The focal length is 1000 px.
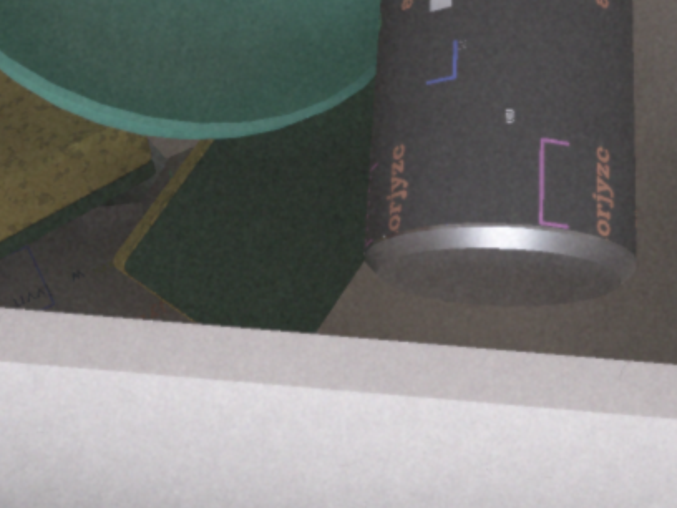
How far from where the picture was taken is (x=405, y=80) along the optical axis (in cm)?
26.8

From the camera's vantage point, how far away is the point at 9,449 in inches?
11.78

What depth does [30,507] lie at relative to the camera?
378 mm

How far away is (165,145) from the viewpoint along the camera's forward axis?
50.5cm

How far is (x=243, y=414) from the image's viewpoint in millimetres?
248

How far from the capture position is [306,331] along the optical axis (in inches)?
14.60

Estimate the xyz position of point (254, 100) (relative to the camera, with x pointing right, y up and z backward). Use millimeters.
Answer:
(-28, 51, -334)

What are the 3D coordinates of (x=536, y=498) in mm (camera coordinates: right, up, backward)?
(59, -73, -302)

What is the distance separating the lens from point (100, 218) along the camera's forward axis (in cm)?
37.7

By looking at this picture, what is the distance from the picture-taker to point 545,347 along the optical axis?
18.23 inches

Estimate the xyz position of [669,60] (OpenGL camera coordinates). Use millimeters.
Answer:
(127, 74, -384)

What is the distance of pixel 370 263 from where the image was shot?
27.8 centimetres
